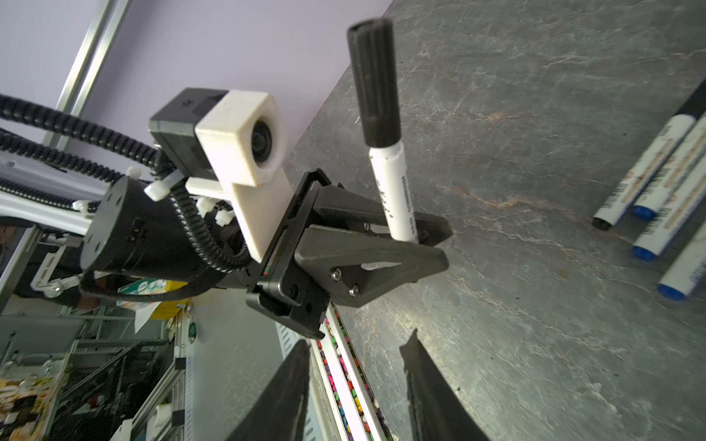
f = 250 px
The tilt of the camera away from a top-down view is 46°.
